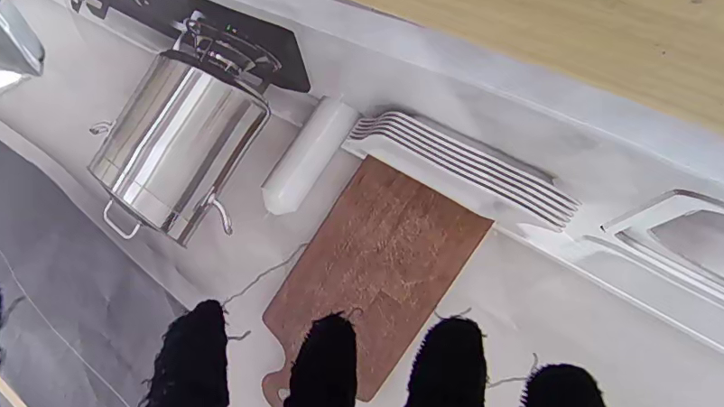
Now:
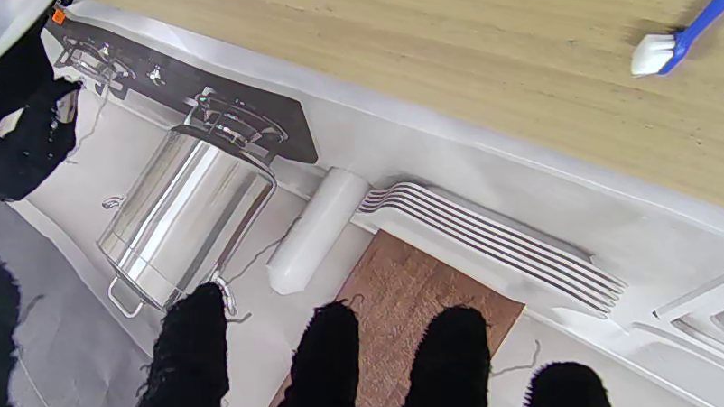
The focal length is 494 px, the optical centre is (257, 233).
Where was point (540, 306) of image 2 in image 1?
[507, 222]
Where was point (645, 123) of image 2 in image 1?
[614, 31]
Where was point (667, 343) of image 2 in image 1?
[610, 252]
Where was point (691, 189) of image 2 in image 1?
[652, 100]
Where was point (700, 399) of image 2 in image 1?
[641, 297]
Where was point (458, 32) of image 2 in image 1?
out of view
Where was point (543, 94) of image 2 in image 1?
[520, 2]
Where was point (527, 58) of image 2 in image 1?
out of view
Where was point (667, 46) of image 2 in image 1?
out of view
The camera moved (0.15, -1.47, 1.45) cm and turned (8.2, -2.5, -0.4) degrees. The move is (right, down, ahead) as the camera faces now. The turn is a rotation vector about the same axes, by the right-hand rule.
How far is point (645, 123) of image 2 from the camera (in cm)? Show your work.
In image 1: (614, 31)
Lens distortion: small
With the camera's turn undone = (614, 31) rotated by (-8.2, 2.5, 0.4) degrees = (631, 107)
Parallax in y = 107 - 123 = -16 px
Pixels from centre = 107 - 233 = -126 px
Depth = (focal length * move down - pixels from centre * move ahead) / parallax = (494 * (-1.47) - (-126) * 1.45) / (-16) = (-726.18 - (-182.7)) / (-16) = -543.48 / (-16) = 34.0 cm
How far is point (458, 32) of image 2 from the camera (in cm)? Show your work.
In image 1: out of view, so can't triangulate
Depth by eye ≈ 35.9 cm
